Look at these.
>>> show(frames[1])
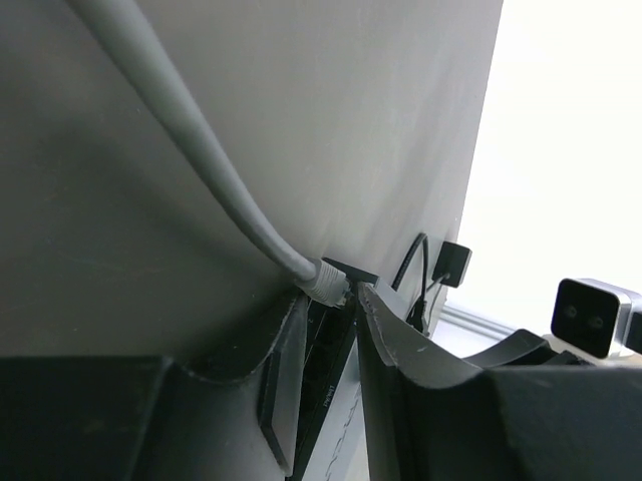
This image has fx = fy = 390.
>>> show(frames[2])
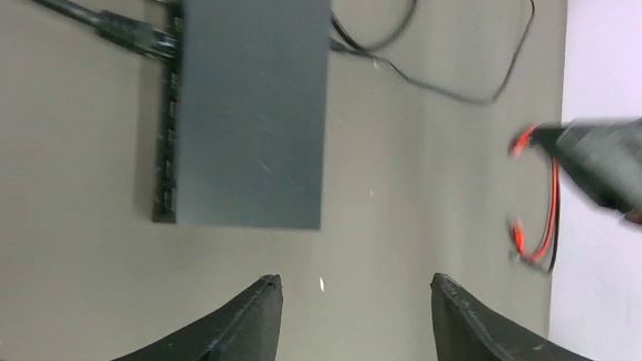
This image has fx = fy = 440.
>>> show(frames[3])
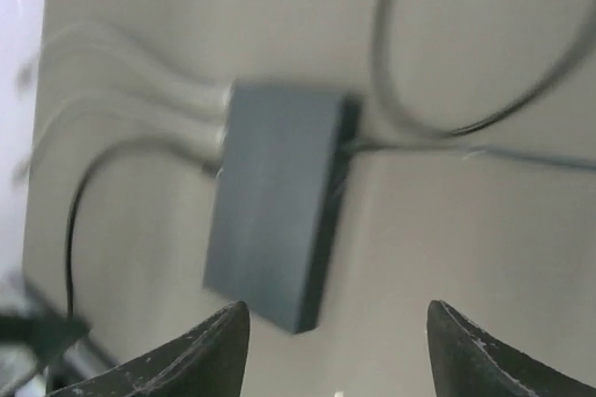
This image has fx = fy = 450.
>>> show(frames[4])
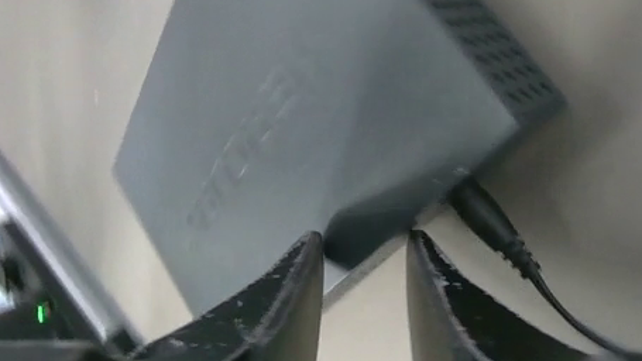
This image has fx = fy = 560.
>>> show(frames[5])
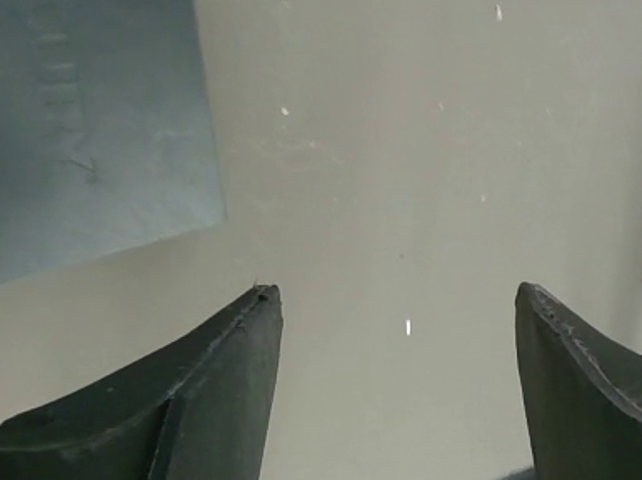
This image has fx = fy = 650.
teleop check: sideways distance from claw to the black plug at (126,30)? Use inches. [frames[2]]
Left: 4.2 inches
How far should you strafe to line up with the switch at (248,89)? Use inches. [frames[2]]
Left: 2.3 inches
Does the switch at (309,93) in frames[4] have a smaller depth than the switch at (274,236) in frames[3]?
Yes
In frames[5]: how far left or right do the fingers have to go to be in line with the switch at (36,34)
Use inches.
Left: 4.3 inches
